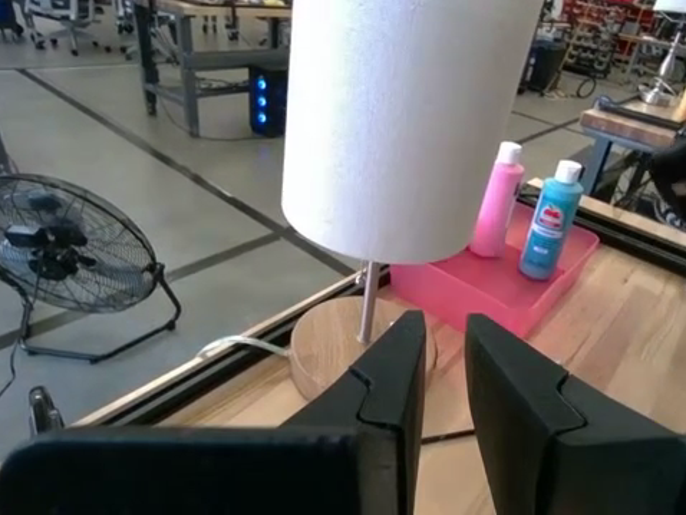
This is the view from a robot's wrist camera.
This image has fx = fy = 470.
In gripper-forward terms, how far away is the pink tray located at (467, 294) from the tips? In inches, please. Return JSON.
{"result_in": 14}
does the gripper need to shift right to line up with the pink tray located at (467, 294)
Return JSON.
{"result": true}
